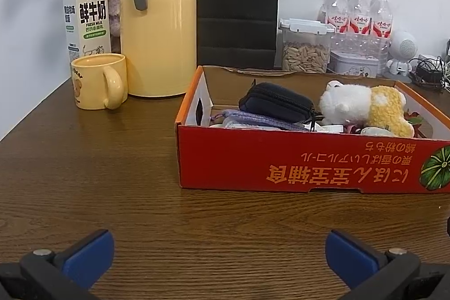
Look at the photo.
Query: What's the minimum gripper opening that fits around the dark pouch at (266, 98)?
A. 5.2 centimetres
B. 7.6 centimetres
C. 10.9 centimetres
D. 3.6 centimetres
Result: D.
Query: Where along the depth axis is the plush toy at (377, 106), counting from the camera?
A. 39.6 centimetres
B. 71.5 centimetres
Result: A.
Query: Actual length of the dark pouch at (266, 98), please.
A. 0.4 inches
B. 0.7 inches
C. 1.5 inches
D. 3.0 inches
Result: D.
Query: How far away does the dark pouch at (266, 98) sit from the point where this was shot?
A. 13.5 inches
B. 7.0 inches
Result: A.
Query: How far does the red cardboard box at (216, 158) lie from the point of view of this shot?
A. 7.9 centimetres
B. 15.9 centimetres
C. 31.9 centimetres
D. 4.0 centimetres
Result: C.
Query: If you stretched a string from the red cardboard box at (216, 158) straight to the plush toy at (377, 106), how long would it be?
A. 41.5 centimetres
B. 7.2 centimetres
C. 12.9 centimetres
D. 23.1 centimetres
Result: D.
